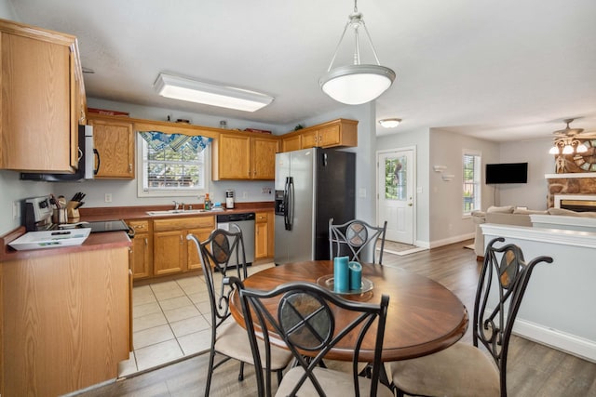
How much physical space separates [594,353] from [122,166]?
16.6 ft

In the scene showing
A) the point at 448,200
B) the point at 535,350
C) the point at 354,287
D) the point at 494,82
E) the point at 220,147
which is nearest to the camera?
the point at 354,287

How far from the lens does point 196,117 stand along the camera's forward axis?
4559 mm

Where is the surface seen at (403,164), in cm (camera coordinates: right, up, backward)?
(232, 75, -627)

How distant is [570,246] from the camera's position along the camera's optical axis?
228 cm

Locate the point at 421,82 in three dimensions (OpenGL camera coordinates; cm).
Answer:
(140, 132, -324)

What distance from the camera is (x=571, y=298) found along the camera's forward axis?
7.47 ft

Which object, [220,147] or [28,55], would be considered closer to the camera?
[28,55]

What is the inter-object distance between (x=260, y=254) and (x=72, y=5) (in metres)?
3.56

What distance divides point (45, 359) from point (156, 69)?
8.35 feet

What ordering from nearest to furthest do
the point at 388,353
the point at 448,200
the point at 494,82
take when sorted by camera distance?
the point at 388,353
the point at 494,82
the point at 448,200

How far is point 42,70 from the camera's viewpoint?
163 cm

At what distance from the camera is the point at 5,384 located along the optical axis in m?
1.56

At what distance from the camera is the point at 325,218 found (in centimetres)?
379

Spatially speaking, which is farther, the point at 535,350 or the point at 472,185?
the point at 472,185

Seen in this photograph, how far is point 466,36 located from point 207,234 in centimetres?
365

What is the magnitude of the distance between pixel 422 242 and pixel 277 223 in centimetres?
327

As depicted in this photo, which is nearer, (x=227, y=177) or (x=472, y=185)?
(x=227, y=177)

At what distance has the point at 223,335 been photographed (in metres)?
1.58

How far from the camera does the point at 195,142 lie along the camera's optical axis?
438cm

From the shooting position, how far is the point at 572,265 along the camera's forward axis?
7.45 feet

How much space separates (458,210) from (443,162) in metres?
1.26

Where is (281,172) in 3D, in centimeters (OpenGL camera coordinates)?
(-25, 40, -435)
